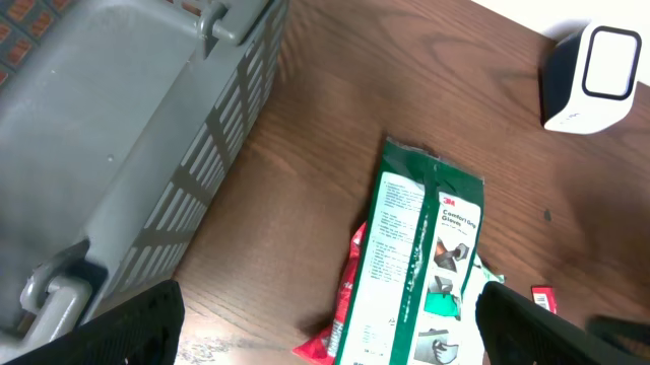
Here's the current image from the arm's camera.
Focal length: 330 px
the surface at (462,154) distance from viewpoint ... 43.5 centimetres
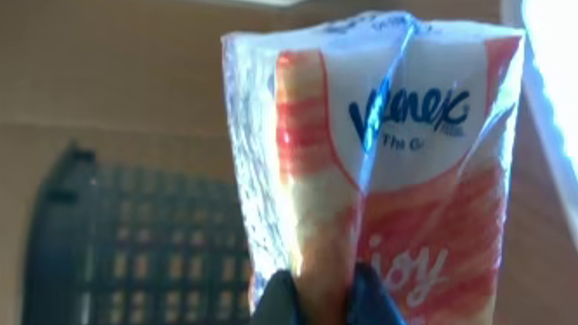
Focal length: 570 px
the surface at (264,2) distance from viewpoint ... 89.7 centimetres
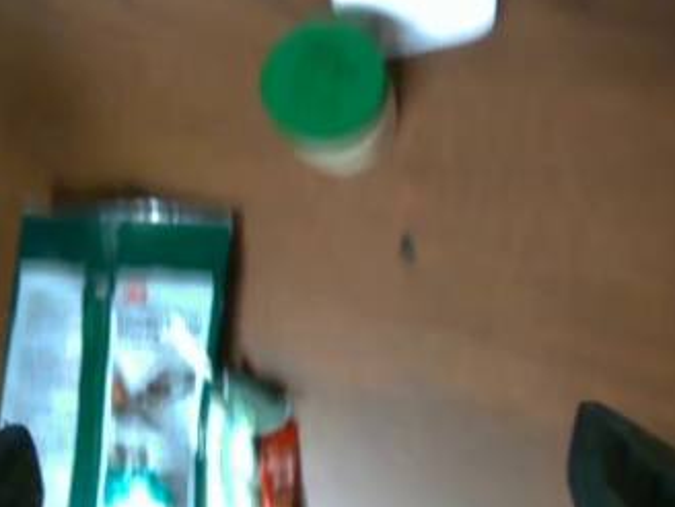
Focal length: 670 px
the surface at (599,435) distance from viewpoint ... 9.1 centimetres
